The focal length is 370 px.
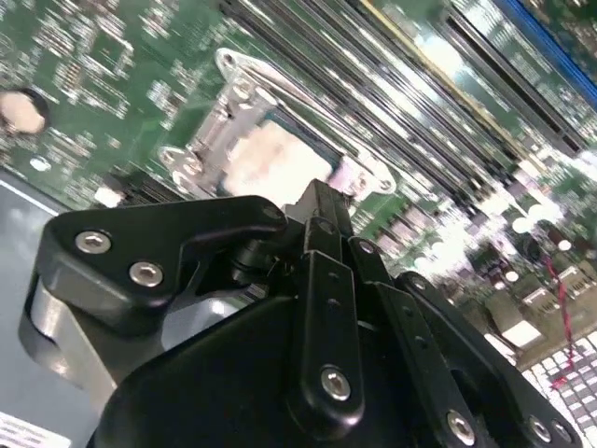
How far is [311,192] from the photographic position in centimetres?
14.7

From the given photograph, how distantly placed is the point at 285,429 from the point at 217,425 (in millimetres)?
11

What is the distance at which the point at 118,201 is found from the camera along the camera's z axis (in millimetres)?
183

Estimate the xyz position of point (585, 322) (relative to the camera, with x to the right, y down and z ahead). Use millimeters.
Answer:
(145, 50, 183)

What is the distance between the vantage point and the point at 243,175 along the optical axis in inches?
7.16

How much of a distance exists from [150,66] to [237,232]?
0.369ft

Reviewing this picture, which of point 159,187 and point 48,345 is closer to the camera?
point 48,345

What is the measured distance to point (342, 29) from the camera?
15.2 centimetres

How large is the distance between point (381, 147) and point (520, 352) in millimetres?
137

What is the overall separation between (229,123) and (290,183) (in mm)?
40

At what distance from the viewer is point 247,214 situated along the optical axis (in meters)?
0.105

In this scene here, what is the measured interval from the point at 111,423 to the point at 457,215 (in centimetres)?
18.3

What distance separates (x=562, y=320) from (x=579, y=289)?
0.019m

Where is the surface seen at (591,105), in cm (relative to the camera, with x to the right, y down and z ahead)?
(13.1, -5.2, 16.2)

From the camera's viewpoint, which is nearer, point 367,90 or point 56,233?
point 56,233

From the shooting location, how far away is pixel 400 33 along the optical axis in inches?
6.02

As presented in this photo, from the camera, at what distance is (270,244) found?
0.354 ft

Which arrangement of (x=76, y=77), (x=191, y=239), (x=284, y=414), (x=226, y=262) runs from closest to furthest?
(x=284, y=414) < (x=191, y=239) < (x=226, y=262) < (x=76, y=77)

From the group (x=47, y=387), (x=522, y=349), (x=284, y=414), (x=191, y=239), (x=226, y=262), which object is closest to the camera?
(x=284, y=414)

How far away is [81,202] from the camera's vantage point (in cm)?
20.4

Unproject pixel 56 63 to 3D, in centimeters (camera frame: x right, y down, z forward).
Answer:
(-11.1, -7.3, 16.8)

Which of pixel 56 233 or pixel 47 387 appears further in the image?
pixel 47 387

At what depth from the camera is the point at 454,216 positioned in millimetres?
194
